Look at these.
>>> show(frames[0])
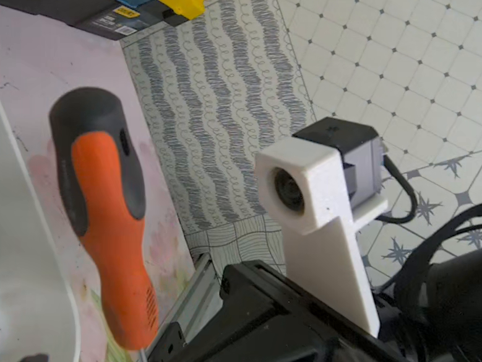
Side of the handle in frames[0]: left.
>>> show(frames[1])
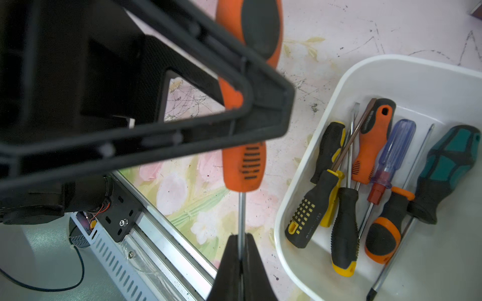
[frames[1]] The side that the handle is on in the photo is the right.
